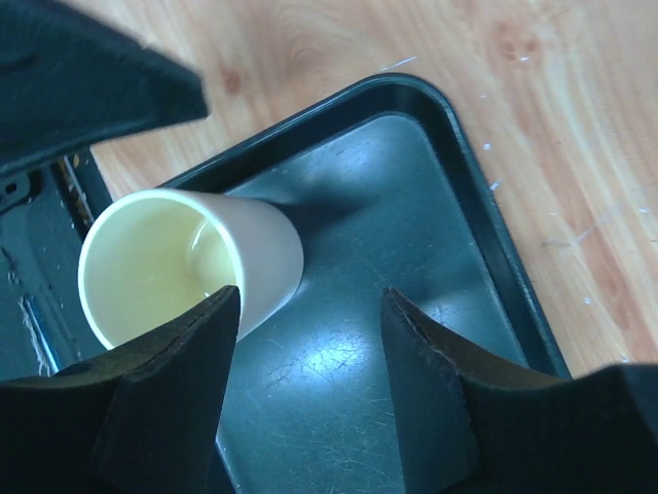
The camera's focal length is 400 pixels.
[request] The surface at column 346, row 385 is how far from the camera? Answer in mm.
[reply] about 256 mm
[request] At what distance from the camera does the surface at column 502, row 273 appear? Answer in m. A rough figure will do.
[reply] about 0.22 m
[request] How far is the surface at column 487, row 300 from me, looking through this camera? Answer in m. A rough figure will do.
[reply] about 0.23 m
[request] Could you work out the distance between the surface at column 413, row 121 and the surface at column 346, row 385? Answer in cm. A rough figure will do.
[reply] about 17 cm
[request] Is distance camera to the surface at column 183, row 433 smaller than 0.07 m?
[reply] no
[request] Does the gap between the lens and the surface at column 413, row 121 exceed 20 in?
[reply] no
